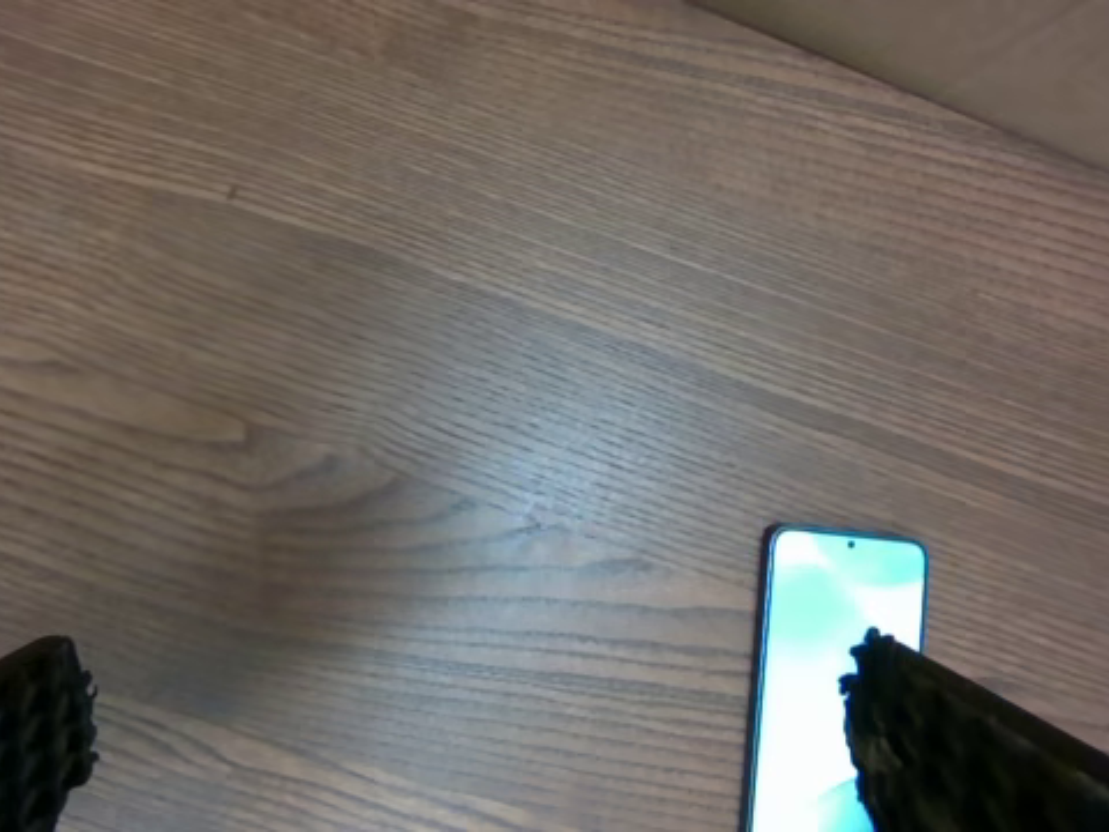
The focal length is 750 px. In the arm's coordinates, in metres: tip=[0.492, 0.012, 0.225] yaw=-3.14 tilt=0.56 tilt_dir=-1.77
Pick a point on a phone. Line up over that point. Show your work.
Phone: pixel (842, 576)
Spot straight below the gripper: (380, 541)
Error right in the image ~ 0.206 m
Error up in the image ~ -0.015 m
Image right, in the arm's axes = (cos(yaw), sin(yaw)) = (cos(-3.14), sin(-3.14)) = (-1.000, -0.002)
Image up, in the arm's axes = (-sin(yaw), cos(yaw)) = (0.002, -1.000)
Move = error right * image right + error up * image up = 0.206 * (-1.000, -0.002) + (-0.015) * (0.002, -1.000) = (-0.206, 0.015) m
New position = tip + move = (0.492, 0.012) + (-0.206, 0.015) = (0.286, 0.027) m
Distance to move = sqrt((-0.206)**2 + 0.015**2) = 0.207 m
Lined up to begin with (within 0.02 m)? 0.207 >= 0.02, so no
